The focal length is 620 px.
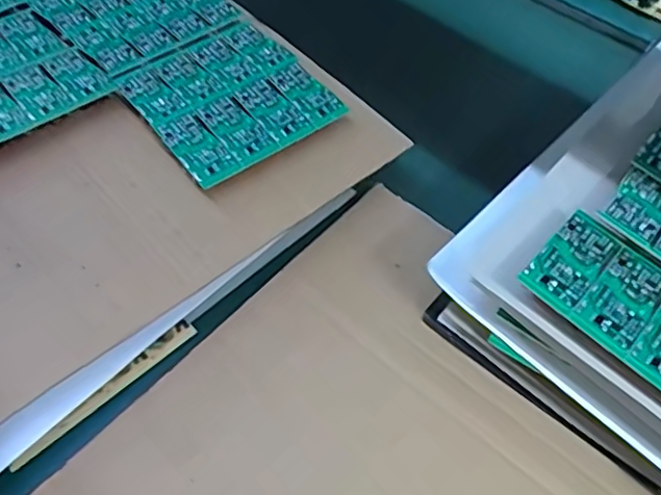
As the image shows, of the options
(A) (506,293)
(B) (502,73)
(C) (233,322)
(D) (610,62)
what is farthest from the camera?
(B) (502,73)

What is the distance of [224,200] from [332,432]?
194 mm

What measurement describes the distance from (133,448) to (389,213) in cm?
25.5

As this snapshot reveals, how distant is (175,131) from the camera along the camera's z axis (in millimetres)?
473

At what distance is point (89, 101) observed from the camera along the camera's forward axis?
505mm

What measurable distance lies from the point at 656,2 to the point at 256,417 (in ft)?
2.150

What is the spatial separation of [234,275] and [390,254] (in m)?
0.123

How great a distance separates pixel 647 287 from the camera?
353 millimetres

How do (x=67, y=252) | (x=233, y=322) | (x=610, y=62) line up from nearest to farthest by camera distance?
1. (x=233, y=322)
2. (x=67, y=252)
3. (x=610, y=62)

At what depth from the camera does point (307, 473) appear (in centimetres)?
38.9

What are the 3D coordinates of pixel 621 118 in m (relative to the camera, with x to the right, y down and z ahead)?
(0.216, -0.096, 0.456)

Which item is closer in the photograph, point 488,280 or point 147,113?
point 488,280

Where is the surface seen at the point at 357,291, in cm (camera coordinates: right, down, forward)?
(2.0, 3.3, 46.9)

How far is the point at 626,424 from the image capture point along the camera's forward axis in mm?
367

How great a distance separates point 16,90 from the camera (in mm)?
513

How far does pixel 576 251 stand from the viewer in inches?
14.24

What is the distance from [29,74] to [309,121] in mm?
242

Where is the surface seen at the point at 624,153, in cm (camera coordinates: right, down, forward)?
(20.2, -6.5, 42.5)

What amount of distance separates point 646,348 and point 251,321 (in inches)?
9.97

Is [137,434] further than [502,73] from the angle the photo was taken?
No

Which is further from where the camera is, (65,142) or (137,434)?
(65,142)

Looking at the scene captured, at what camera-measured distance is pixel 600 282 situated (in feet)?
1.153

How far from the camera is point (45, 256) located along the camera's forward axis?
0.619 meters
